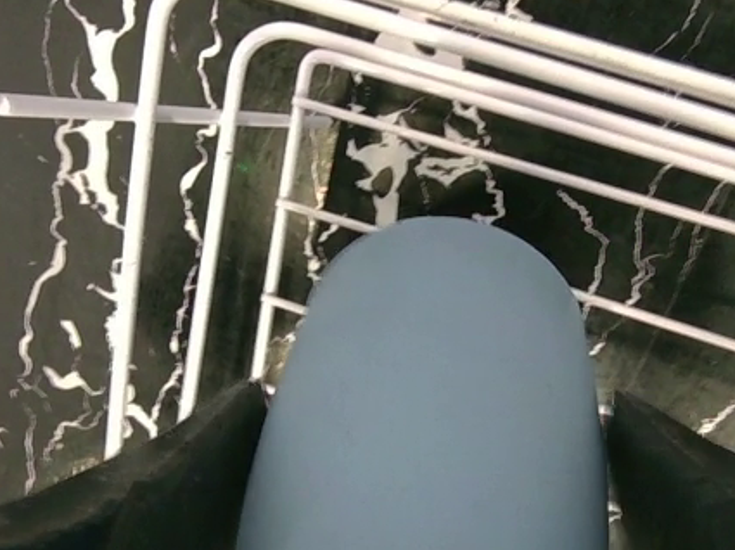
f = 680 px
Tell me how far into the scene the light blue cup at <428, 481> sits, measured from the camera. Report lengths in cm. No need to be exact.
9
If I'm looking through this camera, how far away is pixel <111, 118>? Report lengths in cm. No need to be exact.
23
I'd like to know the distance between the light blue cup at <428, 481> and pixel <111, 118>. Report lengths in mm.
183
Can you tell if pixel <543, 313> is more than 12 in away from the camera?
No.
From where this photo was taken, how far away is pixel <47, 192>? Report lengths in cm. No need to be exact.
25
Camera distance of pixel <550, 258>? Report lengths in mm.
205
